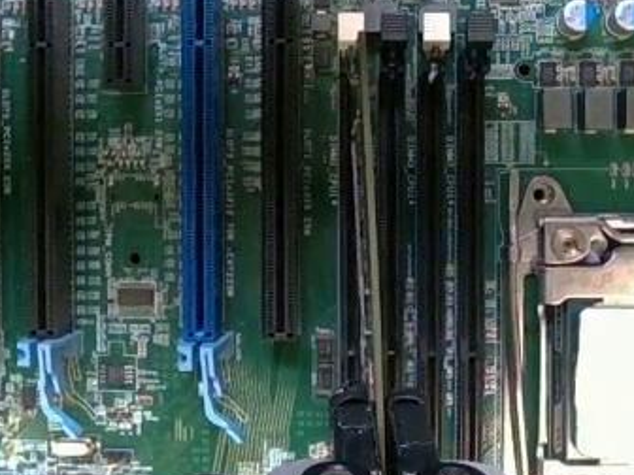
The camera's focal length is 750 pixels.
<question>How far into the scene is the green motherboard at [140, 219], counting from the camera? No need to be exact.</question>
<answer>That's 199 millimeters.</answer>
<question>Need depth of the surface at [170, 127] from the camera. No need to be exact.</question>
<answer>About 197 millimeters from the camera.</answer>
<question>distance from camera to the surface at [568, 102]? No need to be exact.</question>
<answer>Estimated at 187 millimeters.</answer>
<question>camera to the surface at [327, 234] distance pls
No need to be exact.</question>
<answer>That's 196 millimeters.</answer>
